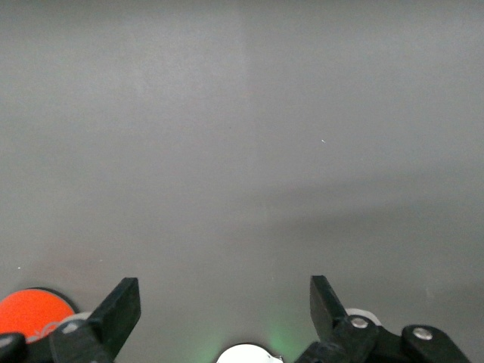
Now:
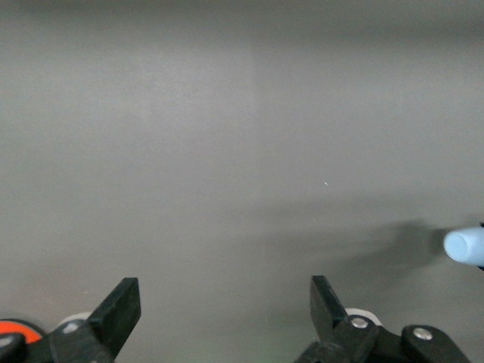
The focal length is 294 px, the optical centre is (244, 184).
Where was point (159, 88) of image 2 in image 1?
[150, 56]
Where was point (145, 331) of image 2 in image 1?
[159, 294]
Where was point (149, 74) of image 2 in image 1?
[139, 43]
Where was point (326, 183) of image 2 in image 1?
[323, 140]
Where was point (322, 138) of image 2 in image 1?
[316, 94]
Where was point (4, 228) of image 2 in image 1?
[20, 205]
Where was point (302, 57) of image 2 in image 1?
[290, 12]
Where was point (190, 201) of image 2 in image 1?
[190, 167]
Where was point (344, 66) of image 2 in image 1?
[334, 17]
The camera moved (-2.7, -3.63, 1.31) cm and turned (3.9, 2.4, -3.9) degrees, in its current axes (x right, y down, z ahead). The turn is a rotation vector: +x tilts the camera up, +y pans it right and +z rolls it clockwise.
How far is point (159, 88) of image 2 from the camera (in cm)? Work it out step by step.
Match in image 1: (150, 56)
Lens distortion: small
Corrected for the turn = (150, 56) rotated by (-3.9, -2.4, 3.9) degrees = (147, 71)
Disparity in y = 71 − 88 = -17 px
Pixels from centre = 71 − 184 = -113 px
Depth = (focal length × move down − pixels from centre × move ahead) ÷ disparity = (294 × (-3.63) − (-113) × 1.31) ÷ (-17) = (-1067.22 − (-148.03)) ÷ (-17) = -919.19 ÷ (-17) = 54.1 cm
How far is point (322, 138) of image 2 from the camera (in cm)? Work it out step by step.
Match in image 1: (316, 94)
Lens distortion: small
Corrected for the turn = (316, 94) rotated by (-3.9, -2.4, 3.9) degrees = (307, 121)
Disparity in y = 121 − 138 = -17 px
Pixels from centre = 121 − 184 = -63 px
Depth = (focal length × move down − pixels from centre × move ahead) ÷ disparity = (294 × (-3.63) − (-63) × 1.31) ÷ (-17) = (-1067.22 − (-82.53)) ÷ (-17) = -984.69 ÷ (-17) = 57.9 cm
